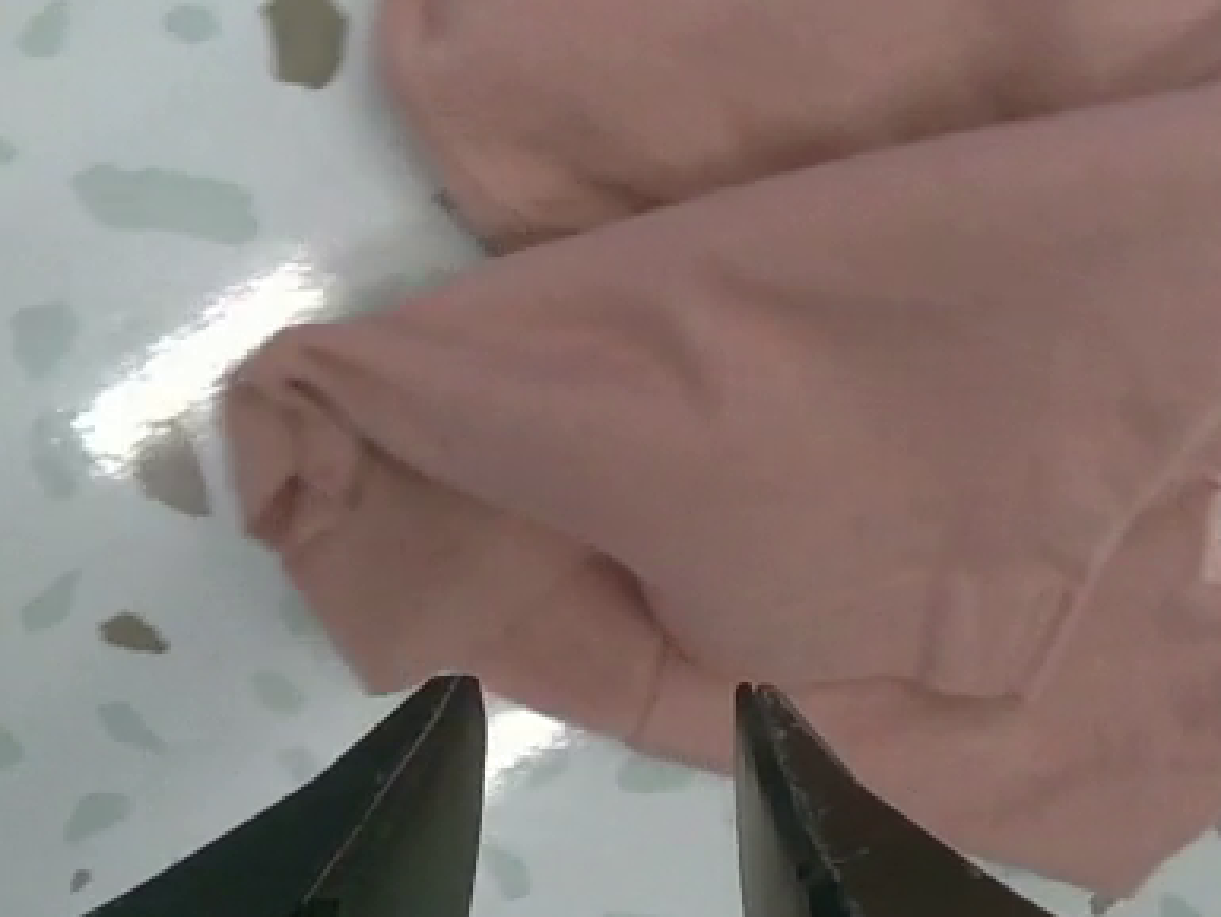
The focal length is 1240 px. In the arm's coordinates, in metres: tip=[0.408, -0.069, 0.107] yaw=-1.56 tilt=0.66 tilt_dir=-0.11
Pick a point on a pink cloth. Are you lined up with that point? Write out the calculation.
Pink cloth: at (1121, 141)
Going straight down, the gripper lands at: (582, 540)
Gap right in the image ≈ 0.078 m
Gap up in the image ≈ 0.070 m
Image right, in the arm's axes = (cos(yaw), sin(yaw)) = (cos(-1.56), sin(-1.56)) = (0.011, -1.000)
Image up, in the arm's axes = (-sin(yaw), cos(yaw)) = (1.000, 0.011)
Move = gap right × image right + gap up × image up = 0.078 × (0.011, -1.000) + 0.070 × (1.000, 0.011) = (0.071, -0.077) m
Goal = tip + move = (0.408, -0.069) + (0.071, -0.077) = (0.479, -0.146) m
Length of the move = √(0.071² + (-0.077)²) = 0.105 m
Lined up (within 0.02 m)? 0.105 ≥ 0.02, so no
